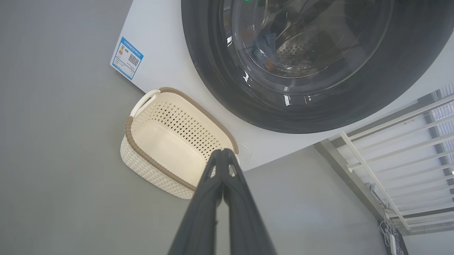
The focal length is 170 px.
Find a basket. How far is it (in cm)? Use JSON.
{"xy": [174, 133], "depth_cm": 55.3}
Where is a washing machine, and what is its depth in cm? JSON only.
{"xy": [298, 68], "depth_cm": 38.5}
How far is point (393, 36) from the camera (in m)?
0.285
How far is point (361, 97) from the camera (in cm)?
34.3
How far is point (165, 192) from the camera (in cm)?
45.3
